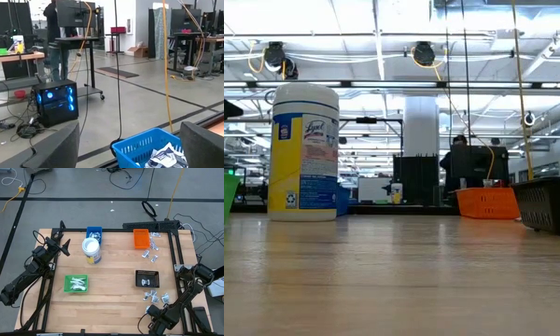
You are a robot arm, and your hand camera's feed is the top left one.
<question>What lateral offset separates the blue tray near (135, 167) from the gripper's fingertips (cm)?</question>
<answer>Right 2.4 cm</answer>
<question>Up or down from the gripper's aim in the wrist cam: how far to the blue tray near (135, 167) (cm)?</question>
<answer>Down 14.1 cm</answer>
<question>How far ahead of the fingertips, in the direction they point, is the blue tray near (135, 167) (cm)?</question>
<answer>13.4 cm</answer>
